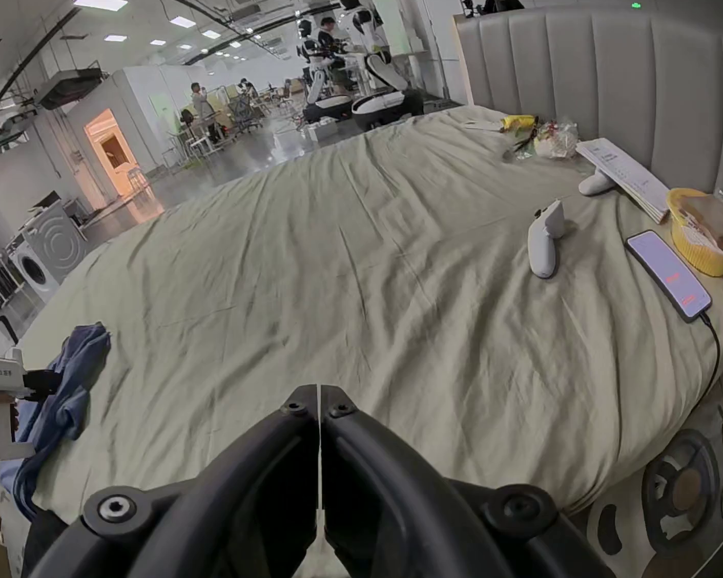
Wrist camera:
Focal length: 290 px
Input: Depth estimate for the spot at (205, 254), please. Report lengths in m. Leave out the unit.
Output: 0.584
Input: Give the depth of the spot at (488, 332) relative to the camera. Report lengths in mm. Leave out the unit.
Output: 299
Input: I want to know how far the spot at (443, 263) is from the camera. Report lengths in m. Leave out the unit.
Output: 0.393
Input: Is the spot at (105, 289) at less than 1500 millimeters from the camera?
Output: yes
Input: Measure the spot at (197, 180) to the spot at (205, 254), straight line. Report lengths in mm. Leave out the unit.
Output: 3996
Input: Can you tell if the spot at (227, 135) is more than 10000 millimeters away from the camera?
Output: no
